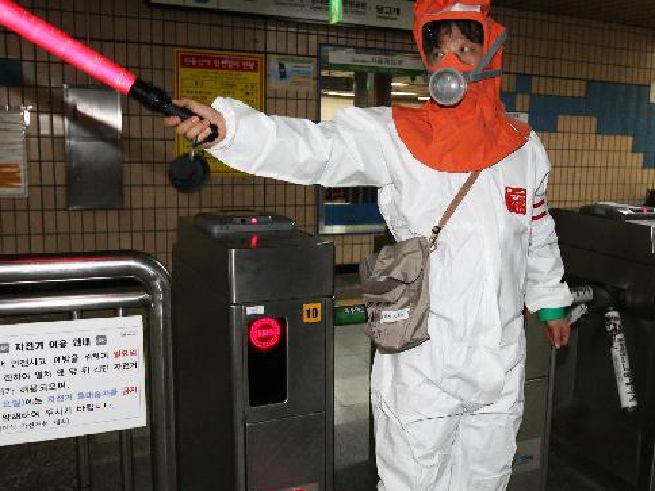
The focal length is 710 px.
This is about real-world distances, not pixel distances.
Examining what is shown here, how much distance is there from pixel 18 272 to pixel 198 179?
568 mm

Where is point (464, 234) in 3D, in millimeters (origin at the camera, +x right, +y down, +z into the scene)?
(385, -29, 1965)

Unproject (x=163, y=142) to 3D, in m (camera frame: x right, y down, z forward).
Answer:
(-1.27, -0.79, 5.67)

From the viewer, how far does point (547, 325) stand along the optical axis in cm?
238

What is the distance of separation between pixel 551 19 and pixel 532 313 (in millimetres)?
5363

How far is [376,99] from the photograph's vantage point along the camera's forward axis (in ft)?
21.4

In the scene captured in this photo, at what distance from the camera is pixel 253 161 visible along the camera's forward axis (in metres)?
1.85

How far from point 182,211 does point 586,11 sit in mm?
4288

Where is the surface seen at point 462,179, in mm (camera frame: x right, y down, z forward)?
(381, -185, 1990)

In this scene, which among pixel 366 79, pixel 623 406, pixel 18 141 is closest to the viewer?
pixel 623 406

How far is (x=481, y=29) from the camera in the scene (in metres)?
2.07

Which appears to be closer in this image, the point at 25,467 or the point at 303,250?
the point at 303,250

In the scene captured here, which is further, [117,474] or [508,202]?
[117,474]

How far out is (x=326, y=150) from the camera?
1.93 metres

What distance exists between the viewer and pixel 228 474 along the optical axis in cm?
219

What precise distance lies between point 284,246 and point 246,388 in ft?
1.44

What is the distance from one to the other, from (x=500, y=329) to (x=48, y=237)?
4253 mm

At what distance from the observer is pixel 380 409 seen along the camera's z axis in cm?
211

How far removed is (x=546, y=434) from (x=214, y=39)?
4.19m

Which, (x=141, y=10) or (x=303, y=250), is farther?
(x=141, y=10)

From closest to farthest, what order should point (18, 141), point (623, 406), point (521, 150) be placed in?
1. point (521, 150)
2. point (623, 406)
3. point (18, 141)

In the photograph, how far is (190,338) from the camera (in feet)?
8.19

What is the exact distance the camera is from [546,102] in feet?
23.1
